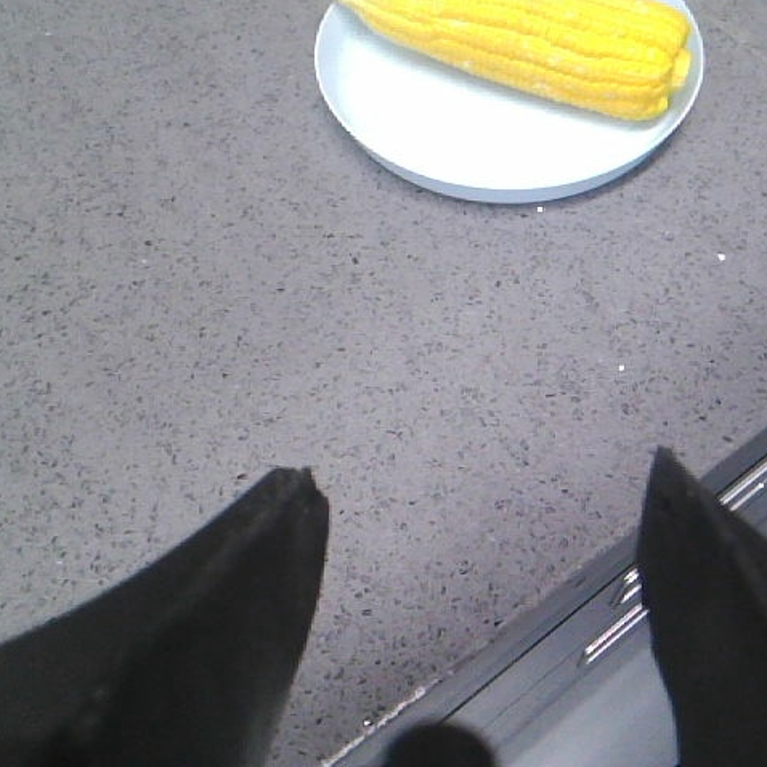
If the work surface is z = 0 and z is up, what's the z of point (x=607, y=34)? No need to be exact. approx. 5 cm
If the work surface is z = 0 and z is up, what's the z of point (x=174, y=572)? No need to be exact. approx. 18 cm
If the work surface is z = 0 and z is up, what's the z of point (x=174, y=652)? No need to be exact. approx. 19 cm
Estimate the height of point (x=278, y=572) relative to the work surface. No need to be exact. approx. 16 cm
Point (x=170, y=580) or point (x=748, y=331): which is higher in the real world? point (x=170, y=580)
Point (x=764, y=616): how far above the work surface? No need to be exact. approx. 18 cm
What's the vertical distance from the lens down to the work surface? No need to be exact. approx. 27 cm
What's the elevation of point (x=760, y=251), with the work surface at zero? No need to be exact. approx. 0 cm
